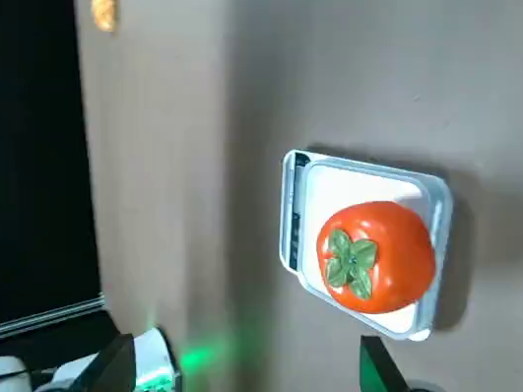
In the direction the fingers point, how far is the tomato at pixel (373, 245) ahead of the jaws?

Around 0.095 m forward.

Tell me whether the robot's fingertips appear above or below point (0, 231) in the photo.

The robot's fingertips appear below point (0, 231) in the photo.

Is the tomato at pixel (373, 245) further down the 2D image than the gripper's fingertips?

No.

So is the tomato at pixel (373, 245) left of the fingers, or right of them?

The answer is right.

